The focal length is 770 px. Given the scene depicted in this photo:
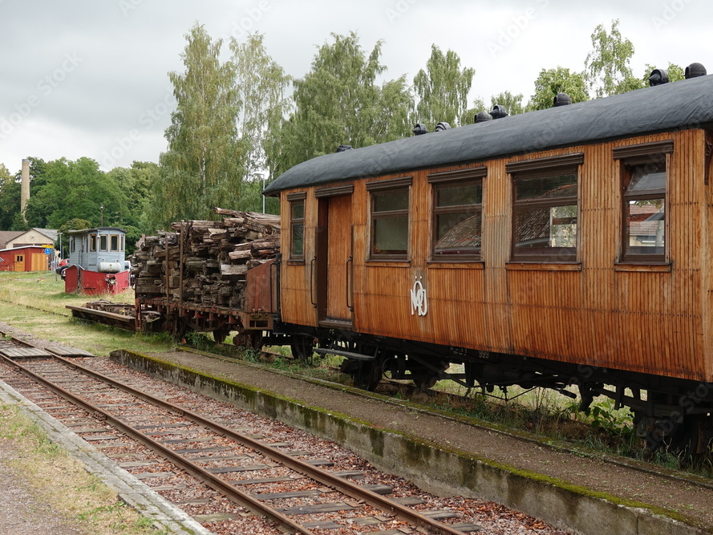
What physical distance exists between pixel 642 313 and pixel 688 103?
6.09ft

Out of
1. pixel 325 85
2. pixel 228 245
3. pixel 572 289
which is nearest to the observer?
pixel 572 289

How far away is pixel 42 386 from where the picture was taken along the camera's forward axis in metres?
13.4

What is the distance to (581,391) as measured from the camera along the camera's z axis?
8063mm

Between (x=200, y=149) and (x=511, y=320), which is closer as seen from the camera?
(x=511, y=320)

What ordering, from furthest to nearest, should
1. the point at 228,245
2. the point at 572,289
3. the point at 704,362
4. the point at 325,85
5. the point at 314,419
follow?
the point at 325,85 > the point at 228,245 > the point at 314,419 > the point at 572,289 > the point at 704,362

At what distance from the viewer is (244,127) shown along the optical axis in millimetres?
44656

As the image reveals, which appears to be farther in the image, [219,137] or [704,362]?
[219,137]

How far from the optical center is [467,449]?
24.1 feet

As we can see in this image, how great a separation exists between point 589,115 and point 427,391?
5.03 meters

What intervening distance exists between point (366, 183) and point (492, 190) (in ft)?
8.72

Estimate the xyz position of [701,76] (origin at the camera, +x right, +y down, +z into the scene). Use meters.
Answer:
(3.38, -1.87, 7.57)

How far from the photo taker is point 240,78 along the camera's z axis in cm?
4478

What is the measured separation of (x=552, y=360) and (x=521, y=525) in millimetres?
2405

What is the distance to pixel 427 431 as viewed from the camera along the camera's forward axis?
8.19 m

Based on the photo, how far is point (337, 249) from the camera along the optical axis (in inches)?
467

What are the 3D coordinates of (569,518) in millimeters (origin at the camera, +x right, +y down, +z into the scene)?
(1639, 1936, 5939)

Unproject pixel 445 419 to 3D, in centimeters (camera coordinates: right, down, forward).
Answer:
(101, 174, 875)

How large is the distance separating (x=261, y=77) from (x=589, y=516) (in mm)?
41972

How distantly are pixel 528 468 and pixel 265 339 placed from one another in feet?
30.2

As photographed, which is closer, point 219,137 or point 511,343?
point 511,343

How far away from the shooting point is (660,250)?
6804 mm

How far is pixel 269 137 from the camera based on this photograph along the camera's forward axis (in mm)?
43265
